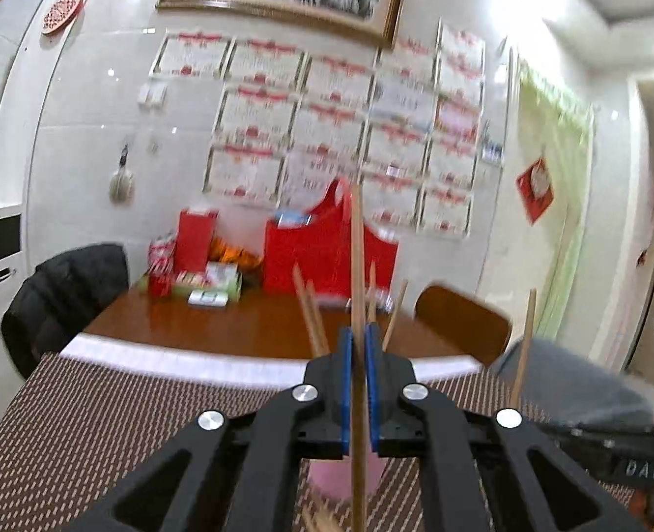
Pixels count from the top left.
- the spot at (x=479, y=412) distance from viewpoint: 417 mm
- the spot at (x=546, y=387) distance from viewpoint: 487 mm
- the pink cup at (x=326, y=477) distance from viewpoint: 250 mm
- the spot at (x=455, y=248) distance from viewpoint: 1250 mm
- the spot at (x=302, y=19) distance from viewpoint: 842 mm
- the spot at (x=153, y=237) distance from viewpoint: 934 mm
